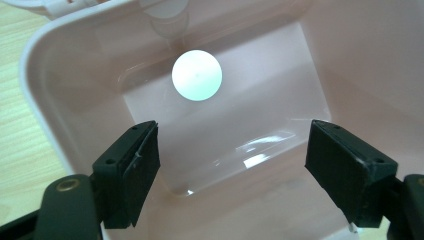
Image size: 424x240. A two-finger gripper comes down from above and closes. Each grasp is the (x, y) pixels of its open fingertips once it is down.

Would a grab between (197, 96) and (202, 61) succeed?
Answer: No

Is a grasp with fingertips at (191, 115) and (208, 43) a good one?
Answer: Yes

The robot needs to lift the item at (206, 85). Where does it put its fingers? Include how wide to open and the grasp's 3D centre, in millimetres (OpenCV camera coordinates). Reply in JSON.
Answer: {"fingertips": [[177, 118], [207, 35]], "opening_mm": 82, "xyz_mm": [-19, -40, 202]}

